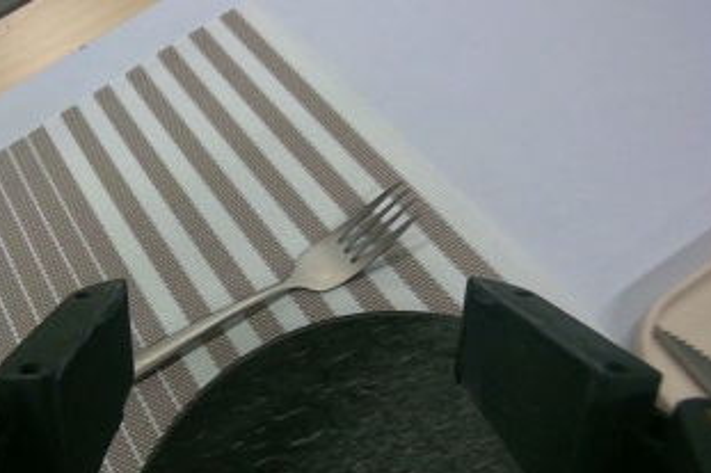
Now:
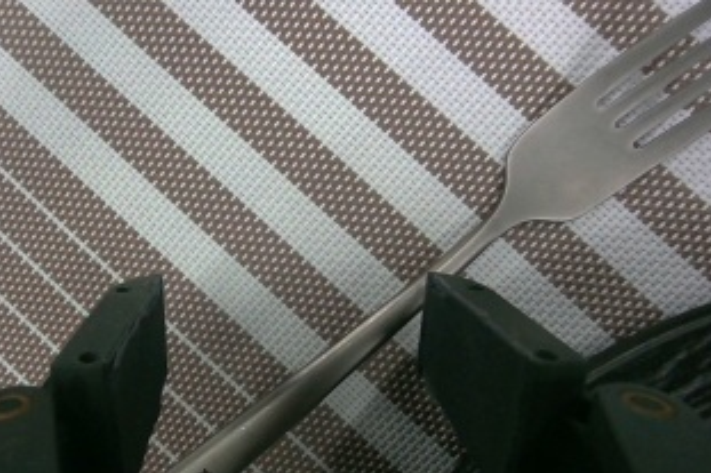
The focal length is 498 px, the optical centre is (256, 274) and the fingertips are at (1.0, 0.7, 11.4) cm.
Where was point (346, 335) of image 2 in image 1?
[201, 321]
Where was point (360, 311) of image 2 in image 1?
[209, 310]
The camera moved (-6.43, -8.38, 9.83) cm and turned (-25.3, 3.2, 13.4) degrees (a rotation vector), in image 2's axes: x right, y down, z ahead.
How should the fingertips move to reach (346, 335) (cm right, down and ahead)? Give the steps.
In image 1: (201, 321)
Lens distortion: small
With the camera's turn undone = (201, 321) rotated by (25.3, -3.2, -13.4) degrees = (155, 111)
Shift in y = 111 - 335 = -224 px
Pixels from centre = 111 - 274 = -163 px
Depth = (focal length * move down - pixels from centre * move ahead) / shift = (498 * (-8.38) - (-163) * 9.83) / (-224) = (-4173.24 - (-1602.29)) / (-224) = -2570.95 / (-224) = 11.5 cm
Right of the camera = (x - centre x) * depth / focal length = (346 - 256) * 11.5 / 498 = 2.1 cm
Down from the camera = (y - centre y) * depth / focal length = (335 - 274) * 11.5 / 498 = 1.4 cm
From the fingertips = (right, down, depth) - fingertips = (2.1, 1.4, 11.5) - (1.0, 0.7, 11.4) = (1.1, 0.7, 0.1) cm
If I closed now, would that point be between the fingertips? yes
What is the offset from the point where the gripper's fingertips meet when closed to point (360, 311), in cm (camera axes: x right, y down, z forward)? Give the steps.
In image 1: (209, 310)
Lens distortion: small
With the camera's turn undone = (209, 310) rotated by (25.3, -3.2, -13.4) degrees = (160, 97)
Shift in y = 97 - 311 = -214 px
Pixels from centre = 97 - 274 = -177 px
Depth = (focal length * move down - pixels from centre * move ahead) / shift = (498 * (-8.38) - (-177) * 9.83) / (-214) = (-4173.24 - (-1739.91)) / (-214) = -2433.33 / (-214) = 11.4 cm
Right of the camera = (x - centre x) * depth / focal length = (360 - 256) * 11.4 / 498 = 2.4 cm
Down from the camera = (y - centre y) * depth / focal length = (311 - 274) * 11.4 / 498 = 0.8 cm
From the fingertips = (right, down, depth) - fingertips = (2.4, 0.8, 11.4) - (1.0, 0.7, 11.4) = (1.4, 0.1, 0.0) cm
If I closed now, would that point be between the fingertips? yes
